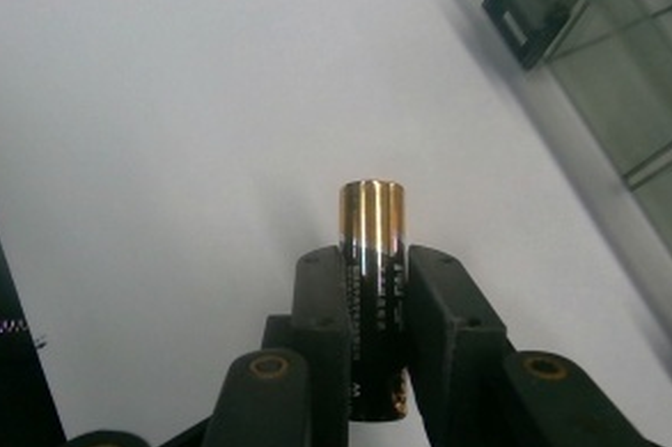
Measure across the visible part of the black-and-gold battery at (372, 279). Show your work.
Physical size: about 4.7 cm
Edge pixels: (372, 182), (372, 420)
Size in the image = 420 - 182 = 238 px
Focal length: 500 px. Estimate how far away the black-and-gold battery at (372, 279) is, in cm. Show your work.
Distance from the camera = focal length * physical size / size in the image = 500 * 4.7 / 238 = 9.9 cm
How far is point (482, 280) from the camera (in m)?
0.14
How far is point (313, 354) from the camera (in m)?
0.08
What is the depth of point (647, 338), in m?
0.14
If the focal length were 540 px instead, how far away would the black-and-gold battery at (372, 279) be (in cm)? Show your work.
Distance from the camera = focal length * physical size / size in the image = 540 * 4.7 / 238 = 10.7 cm
